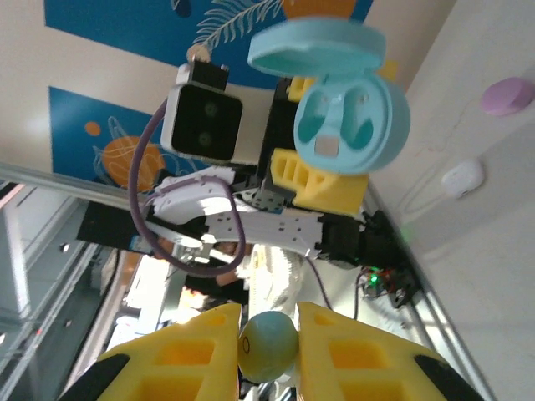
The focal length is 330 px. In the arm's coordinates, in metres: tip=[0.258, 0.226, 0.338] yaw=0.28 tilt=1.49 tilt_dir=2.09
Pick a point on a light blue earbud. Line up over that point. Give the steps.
Light blue earbud: pixel (267, 344)
Going straight down, the gripper lands: right of the image
Error right in the image ≈ 0.009 m (measured parallel to the ground, though from here the point appears left of the landing spot)
Error up in the image ≈ -0.012 m
Image right, in the arm's axes = (cos(yaw), sin(yaw)) = (cos(0.28), sin(0.28)) = (0.961, 0.276)
Image up, in the arm's axes = (-sin(yaw), cos(yaw)) = (-0.276, 0.961)
Move = error right · image right + error up · image up = 0.009 · (0.961, 0.276) + (-0.012) · (-0.276, 0.961) = (0.012, -0.009) m
Target = tip + move = (0.258, 0.226) + (0.012, -0.009) = (0.270, 0.217) m
Distance to move = √(0.012² + (-0.009)²) = 0.015 m
Lined up already (within 0.02 m)? 0.015 < 0.02, so yes
